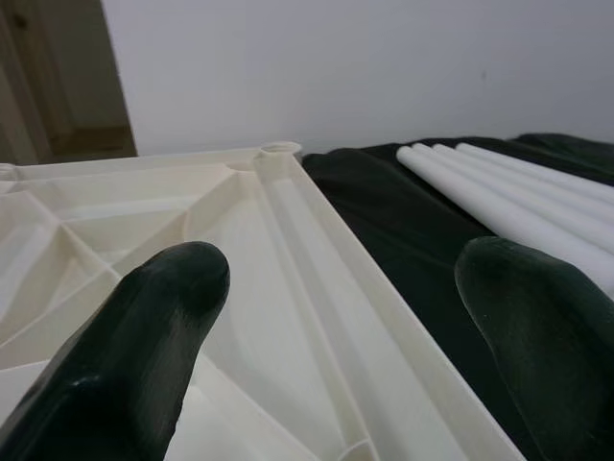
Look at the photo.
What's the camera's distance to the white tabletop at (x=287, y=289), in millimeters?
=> 266
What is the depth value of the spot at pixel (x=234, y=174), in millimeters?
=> 421
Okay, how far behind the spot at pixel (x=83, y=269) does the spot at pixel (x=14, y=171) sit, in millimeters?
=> 147
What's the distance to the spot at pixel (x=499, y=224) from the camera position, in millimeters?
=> 344
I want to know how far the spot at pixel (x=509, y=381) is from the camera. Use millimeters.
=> 82
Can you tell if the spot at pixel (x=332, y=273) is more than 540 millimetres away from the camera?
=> Nope
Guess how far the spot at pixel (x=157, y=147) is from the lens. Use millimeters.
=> 510
